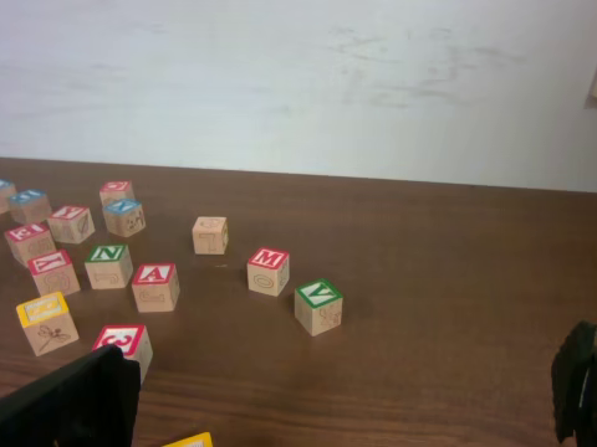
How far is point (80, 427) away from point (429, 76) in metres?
0.577

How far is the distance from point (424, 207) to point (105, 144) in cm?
50.0

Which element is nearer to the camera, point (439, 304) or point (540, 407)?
point (540, 407)

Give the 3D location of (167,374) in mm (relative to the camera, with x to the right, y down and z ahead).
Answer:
(-96, 112, 304)

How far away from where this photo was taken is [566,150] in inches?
22.85

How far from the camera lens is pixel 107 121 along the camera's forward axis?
2.077ft

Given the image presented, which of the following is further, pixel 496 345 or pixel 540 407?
pixel 496 345

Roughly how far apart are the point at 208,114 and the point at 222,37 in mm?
111

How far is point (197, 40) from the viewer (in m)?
0.560

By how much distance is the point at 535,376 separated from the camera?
298mm

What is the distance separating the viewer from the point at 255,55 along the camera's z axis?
1.842 feet

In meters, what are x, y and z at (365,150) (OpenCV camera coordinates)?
(0.103, -0.112, 0.614)

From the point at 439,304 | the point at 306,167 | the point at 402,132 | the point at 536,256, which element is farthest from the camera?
the point at 306,167

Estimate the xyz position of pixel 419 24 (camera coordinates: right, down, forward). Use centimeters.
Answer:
(16.0, -26.3, 52.0)

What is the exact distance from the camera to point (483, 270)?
16.49 inches

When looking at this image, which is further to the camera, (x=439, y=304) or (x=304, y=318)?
(x=439, y=304)

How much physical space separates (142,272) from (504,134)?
52.3 cm

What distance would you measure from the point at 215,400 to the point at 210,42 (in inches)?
18.37

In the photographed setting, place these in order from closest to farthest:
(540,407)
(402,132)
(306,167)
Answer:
(540,407) → (402,132) → (306,167)

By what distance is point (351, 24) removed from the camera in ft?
1.734

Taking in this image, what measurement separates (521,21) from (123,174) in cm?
60.0

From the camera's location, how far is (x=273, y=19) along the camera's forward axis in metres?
0.537

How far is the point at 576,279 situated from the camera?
40.5 cm
